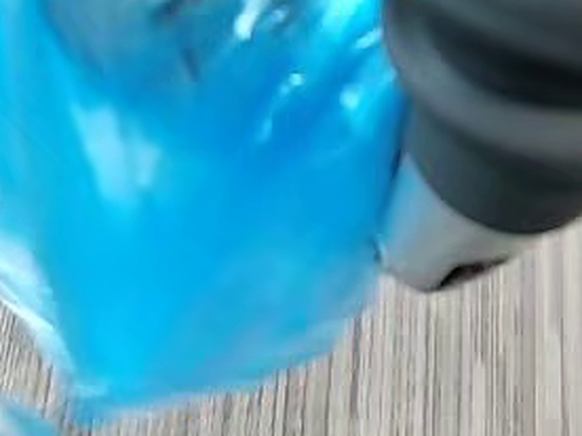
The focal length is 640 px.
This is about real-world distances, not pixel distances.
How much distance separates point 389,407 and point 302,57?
23.91 inches

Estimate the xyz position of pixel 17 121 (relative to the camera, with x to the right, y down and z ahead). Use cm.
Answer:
(-4.7, -1.7, 11.1)

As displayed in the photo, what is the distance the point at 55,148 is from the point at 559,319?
784mm

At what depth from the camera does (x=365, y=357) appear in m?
0.650

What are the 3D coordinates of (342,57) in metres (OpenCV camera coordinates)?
(0.008, -0.025, 0.097)

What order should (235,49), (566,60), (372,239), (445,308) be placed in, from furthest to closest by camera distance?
1. (445,308)
2. (372,239)
3. (235,49)
4. (566,60)

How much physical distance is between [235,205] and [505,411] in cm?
69.8

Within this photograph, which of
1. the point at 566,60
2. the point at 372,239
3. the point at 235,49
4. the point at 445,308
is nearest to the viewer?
the point at 566,60

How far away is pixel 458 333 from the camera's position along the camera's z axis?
70.8 centimetres

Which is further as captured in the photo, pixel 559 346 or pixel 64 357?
pixel 559 346

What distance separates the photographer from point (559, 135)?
6.5 cm

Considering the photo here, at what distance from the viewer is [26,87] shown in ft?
0.349

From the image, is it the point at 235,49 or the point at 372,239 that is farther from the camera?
the point at 372,239

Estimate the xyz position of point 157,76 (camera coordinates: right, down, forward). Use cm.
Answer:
(-2.1, -2.3, 10.2)

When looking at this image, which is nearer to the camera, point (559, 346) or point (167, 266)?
point (167, 266)

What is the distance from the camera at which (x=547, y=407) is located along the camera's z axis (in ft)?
2.478

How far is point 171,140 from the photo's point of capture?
108mm

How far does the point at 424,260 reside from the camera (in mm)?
108

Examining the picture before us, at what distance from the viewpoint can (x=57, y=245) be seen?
12.4cm

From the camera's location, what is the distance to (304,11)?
0.093 m

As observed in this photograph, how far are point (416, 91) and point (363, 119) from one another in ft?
0.101

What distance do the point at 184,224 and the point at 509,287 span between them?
699 mm
